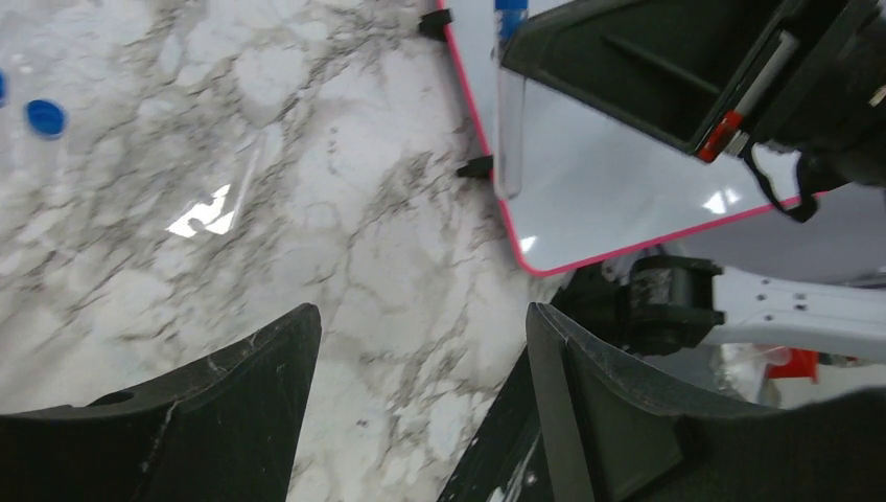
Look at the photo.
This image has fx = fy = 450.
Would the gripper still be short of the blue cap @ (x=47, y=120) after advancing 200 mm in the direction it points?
no
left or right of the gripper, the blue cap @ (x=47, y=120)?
left
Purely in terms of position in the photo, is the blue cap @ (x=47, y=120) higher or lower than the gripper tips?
higher
